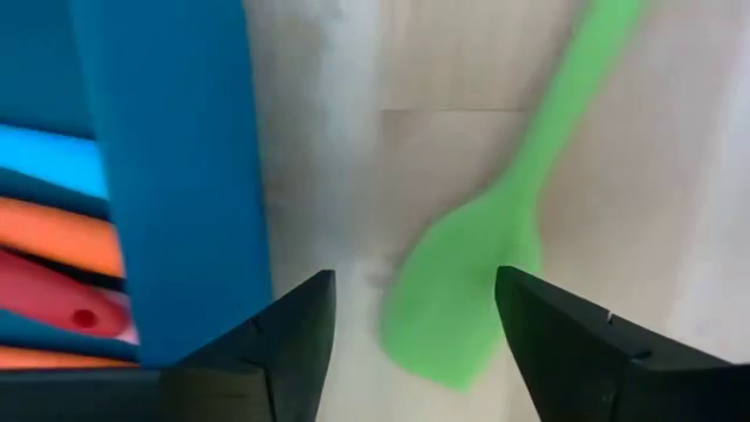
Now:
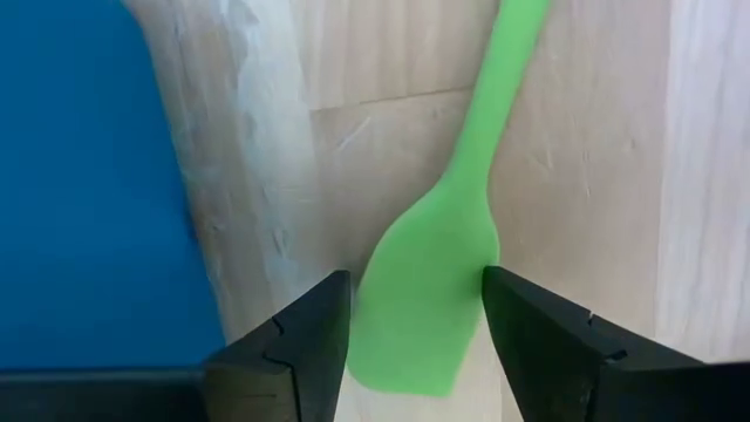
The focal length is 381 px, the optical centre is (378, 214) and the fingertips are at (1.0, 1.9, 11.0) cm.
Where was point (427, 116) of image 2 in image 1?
[486, 130]
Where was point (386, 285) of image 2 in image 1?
[426, 272]
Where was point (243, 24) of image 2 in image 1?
[332, 18]
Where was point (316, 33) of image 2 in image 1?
[399, 36]
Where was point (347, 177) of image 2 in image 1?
[405, 175]
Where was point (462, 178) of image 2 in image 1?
[512, 188]
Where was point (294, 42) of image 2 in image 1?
[376, 44]
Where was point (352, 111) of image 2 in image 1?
[419, 116]
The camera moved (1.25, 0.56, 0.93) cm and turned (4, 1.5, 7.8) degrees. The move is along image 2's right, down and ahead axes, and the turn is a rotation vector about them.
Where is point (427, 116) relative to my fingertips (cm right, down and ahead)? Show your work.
Same point in image 1: (486, 130)
Lens distortion: small
Without the rotation = (486, 130) rotated by (-4, -1.5, -7.8) degrees = (464, 145)
Shift in x = 464 − 427 = 37 px
Pixels from centre = 464 − 378 = 86 px
Depth = (focal length × move right − pixels from centre × move ahead) / shift = (381 × 1.25 − 86 × 0.93) / 37 = (476.25 − 79.98) / 37 = 396.27 / 37 = 10.7 cm
Right of the camera = (x − centre x) × depth / focal length = (427 − 378) × 10.7 / 381 = 1.4 cm
Down from the camera = (y − centre y) × depth / focal length = (116 − 214) × 10.7 / 381 = -2.8 cm
From the fingertips = (right, down, depth) − fingertips = (1.4, -2.8, 10.7) − (1.0, 1.9, 11.0) = (0.4, -4.7, -0.3) cm
Between the fingers? no
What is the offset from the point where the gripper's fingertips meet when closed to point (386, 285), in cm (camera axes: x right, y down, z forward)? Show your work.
Same point in image 1: (426, 272)
Lens distortion: small
Without the rotation = (426, 272) rotated by (-4, -1.5, -7.8) degrees = (426, 293)
Shift in x = 426 − 386 = 40 px
Pixels from centre = 426 − 378 = 48 px
Depth = (focal length × move right − pixels from centre × move ahead) / shift = (381 × 1.25 − 48 × 0.93) / 40 = (476.25 − 44.64) / 40 = 431.61 / 40 = 10.8 cm
Right of the camera = (x − centre x) × depth / focal length = (386 − 378) × 10.8 / 381 = 0.2 cm
Down from the camera = (y − centre y) × depth / focal length = (285 − 214) × 10.8 / 381 = 2.0 cm
From the fingertips = (right, down, depth) − fingertips = (0.2, 2.0, 10.8) − (1.0, 1.9, 11.0) = (-0.8, 0.1, -0.2) cm
Between the fingers? yes
